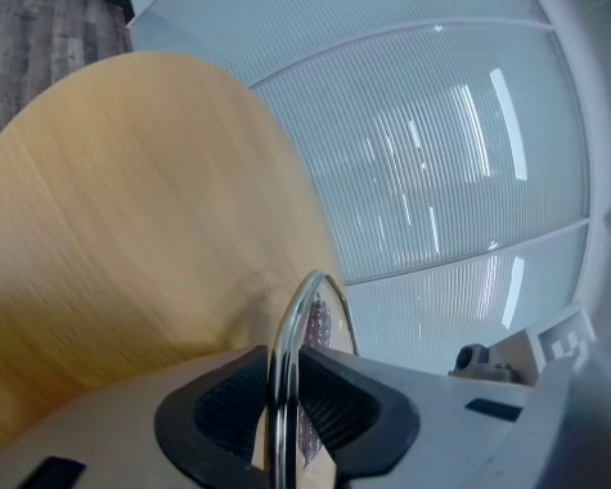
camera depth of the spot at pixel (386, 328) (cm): 106.1
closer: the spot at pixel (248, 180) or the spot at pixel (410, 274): spot at pixel (248, 180)
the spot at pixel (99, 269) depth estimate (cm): 6.2
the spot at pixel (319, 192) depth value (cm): 87.6
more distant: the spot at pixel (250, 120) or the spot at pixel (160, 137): spot at pixel (250, 120)
